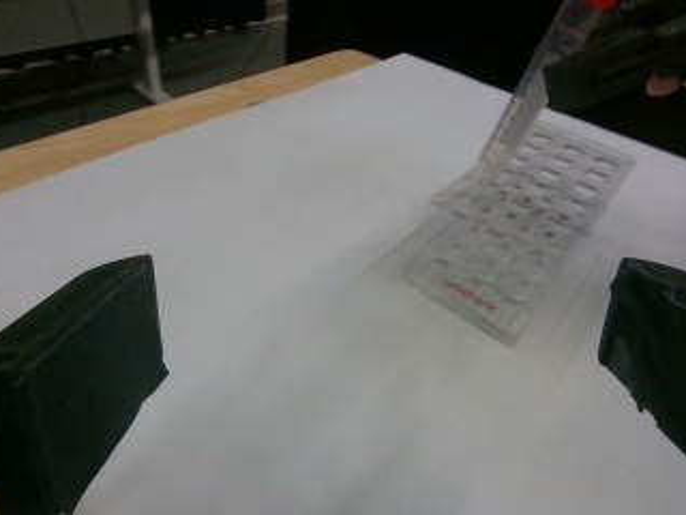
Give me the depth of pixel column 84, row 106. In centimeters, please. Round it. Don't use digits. one hundred sixty-seven centimetres
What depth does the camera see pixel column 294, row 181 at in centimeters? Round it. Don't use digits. forty centimetres
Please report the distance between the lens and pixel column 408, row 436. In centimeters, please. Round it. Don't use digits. twenty-four centimetres
